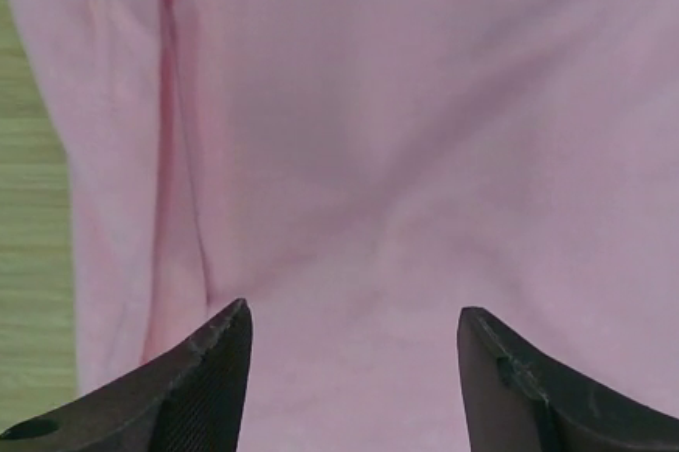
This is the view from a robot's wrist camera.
How far should you strafe to line up with the pink cloth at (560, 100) (millimeters)? Just the number. Use signs: + is right.
+70
How far ahead of your fingertips is the pink cloth, counting only the way the gripper faces (millimeters)? Just the number.
93
